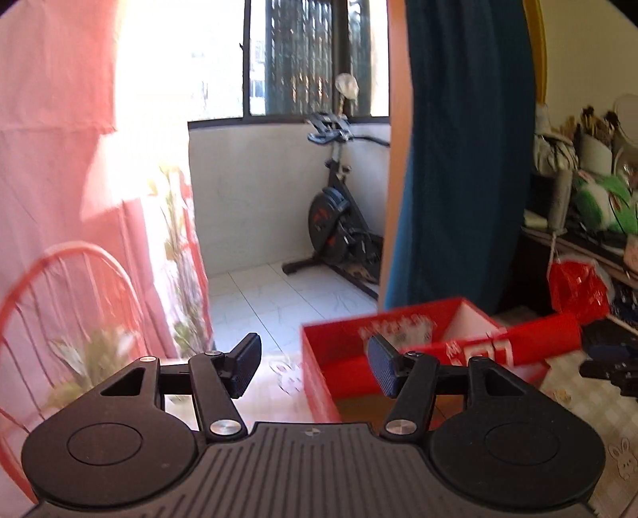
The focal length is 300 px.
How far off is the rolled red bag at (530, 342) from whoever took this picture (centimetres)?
Depth: 31.1 cm.
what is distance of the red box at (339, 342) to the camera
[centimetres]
It's 44.9 cm away.
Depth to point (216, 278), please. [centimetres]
The camera is 191.8 cm from point (216, 278).
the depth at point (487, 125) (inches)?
The camera is 16.7 in from point (487, 125).
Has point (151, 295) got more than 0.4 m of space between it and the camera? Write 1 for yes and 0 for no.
1
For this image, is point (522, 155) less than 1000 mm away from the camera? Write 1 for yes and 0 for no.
1
